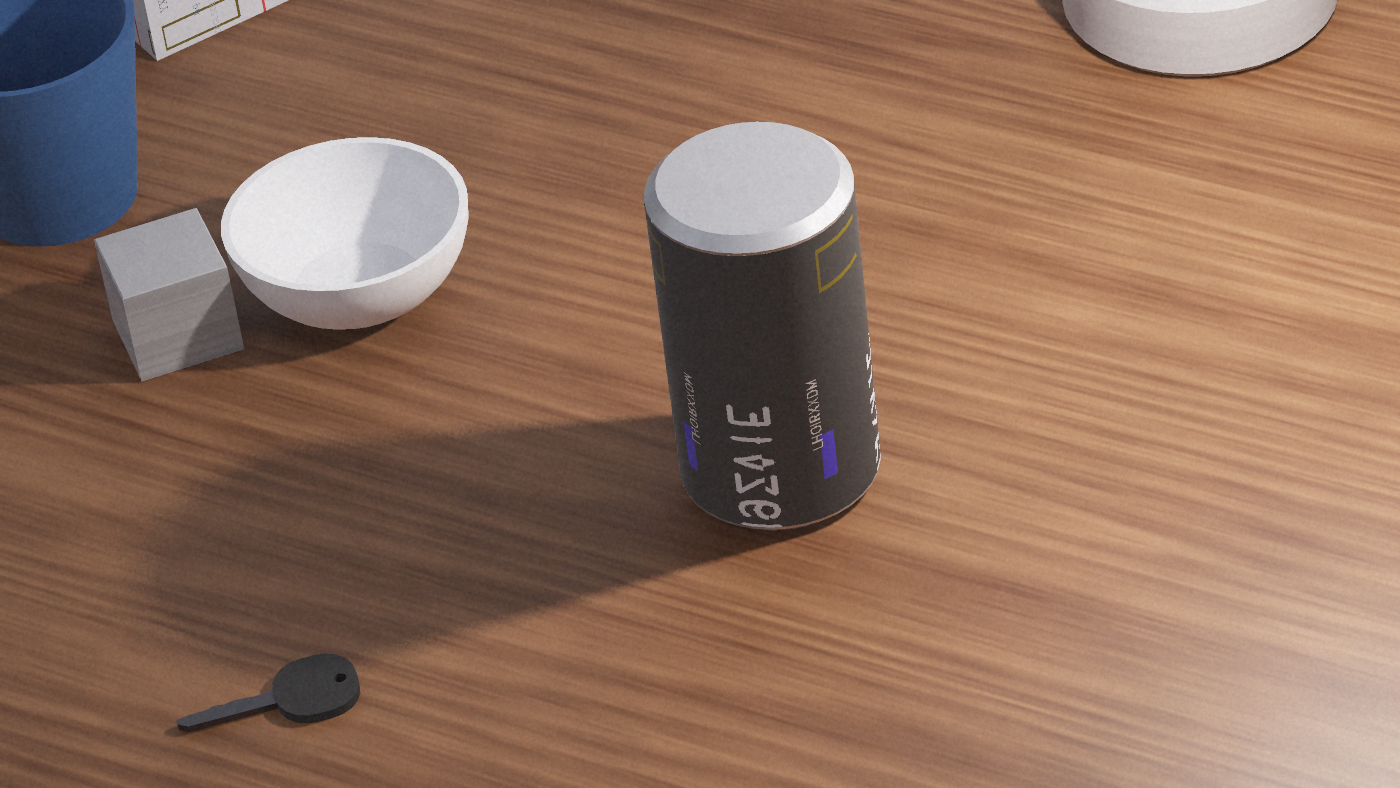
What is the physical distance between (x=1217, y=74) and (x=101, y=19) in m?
0.402

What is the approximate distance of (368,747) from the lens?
1.405 m

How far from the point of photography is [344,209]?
1598 millimetres

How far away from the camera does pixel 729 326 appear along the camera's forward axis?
1.406m

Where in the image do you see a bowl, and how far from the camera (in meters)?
(347, 230), 1.598 meters

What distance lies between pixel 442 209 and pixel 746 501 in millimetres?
194

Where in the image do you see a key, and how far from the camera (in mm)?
(292, 694), 1422 mm

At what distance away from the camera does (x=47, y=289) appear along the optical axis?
63.01 inches

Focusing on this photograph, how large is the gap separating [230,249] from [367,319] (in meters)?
0.054

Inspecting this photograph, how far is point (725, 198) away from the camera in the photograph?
140.1 centimetres

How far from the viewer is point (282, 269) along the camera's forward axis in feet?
5.195

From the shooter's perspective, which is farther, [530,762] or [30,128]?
[30,128]

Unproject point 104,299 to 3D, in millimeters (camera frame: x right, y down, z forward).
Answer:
(-210, -33, 1593)

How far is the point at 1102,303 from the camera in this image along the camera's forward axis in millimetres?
1537

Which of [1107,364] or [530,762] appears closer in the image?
[530,762]

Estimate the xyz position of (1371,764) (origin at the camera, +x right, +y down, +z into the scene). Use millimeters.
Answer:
(202, 111, 1357)

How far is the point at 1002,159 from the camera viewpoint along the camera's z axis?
5.262 feet

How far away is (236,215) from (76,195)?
0.230ft
